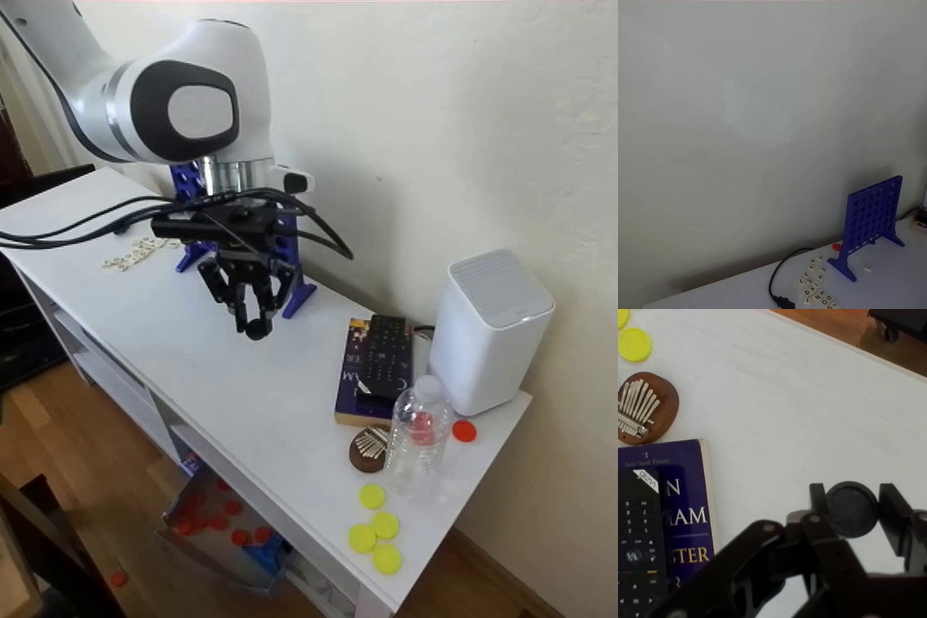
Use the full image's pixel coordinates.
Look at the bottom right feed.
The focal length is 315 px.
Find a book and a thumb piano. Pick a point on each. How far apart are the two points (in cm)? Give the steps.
Book: pixel (692, 523), depth ≈ 28.0 cm
Thumb piano: pixel (662, 407), depth ≈ 28.7 cm
Offset in the image plane ≈ 10.8 cm
Depth offset = 28.7 − 28.0 = 0.7 cm
Total distance = √(offset in the image plane² + depth offset²) = √(10.8² + 0.7²) = 10.8 cm
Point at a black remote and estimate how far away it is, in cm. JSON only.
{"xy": [628, 540], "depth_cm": 27.0}
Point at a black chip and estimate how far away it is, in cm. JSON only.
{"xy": [850, 509], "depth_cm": 17.1}
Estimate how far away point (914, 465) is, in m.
0.286
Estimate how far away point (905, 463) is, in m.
0.286
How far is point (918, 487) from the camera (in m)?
0.286
